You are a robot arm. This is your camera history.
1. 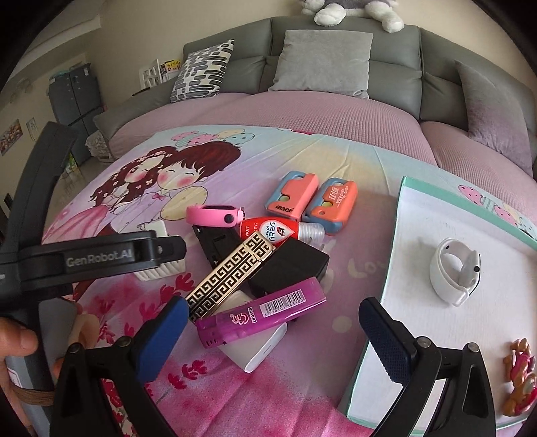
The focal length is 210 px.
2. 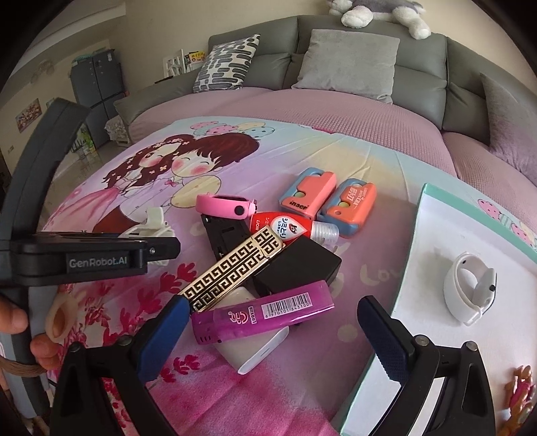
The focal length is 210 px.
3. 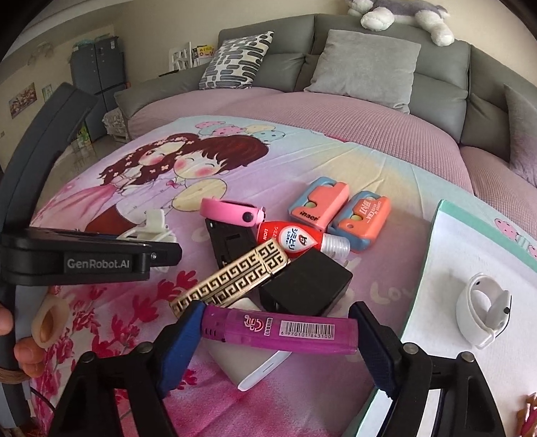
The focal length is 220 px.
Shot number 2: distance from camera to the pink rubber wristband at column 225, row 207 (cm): 16.7
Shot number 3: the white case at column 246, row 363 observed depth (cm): 9.5
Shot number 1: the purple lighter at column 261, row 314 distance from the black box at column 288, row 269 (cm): 4.2
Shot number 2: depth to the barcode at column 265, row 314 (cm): 10.3
